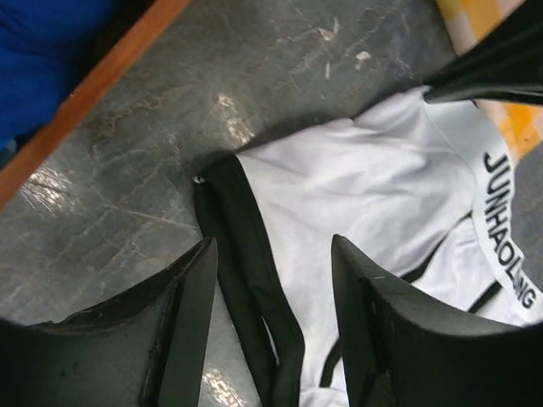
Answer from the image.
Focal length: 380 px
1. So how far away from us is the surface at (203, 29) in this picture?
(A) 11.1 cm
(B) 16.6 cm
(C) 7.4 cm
B
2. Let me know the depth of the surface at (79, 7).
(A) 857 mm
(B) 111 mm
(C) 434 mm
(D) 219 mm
B
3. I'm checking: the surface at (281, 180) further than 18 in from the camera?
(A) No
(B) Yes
A
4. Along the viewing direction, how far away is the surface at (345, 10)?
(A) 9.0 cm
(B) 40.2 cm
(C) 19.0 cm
C
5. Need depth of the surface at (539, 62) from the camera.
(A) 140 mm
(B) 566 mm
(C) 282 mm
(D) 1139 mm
A
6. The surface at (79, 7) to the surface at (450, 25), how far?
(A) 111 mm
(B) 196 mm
B
